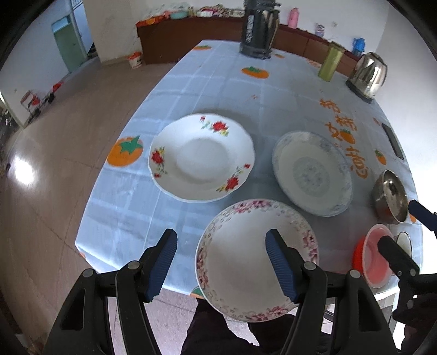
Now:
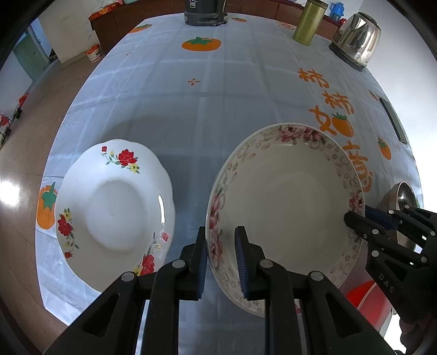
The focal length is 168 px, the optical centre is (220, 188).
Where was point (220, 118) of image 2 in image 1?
[272, 120]
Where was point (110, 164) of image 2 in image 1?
[204, 128]
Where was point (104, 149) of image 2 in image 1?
[202, 119]
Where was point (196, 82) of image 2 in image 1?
[256, 97]
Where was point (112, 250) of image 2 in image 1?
[197, 180]
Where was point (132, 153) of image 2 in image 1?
[224, 124]
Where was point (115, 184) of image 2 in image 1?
[205, 141]
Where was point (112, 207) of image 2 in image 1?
[201, 154]
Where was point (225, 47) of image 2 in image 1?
[272, 78]
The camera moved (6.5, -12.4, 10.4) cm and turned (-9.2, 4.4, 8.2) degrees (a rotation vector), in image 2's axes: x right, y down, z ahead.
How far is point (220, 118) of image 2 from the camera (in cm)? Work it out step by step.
In image 1: (272, 120)
Lens distortion: too large to triangulate
Estimated depth: about 21.4 cm
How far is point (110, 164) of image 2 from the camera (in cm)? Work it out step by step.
In image 1: (204, 128)
Lens distortion: too large to triangulate
Estimated depth: about 17.5 cm
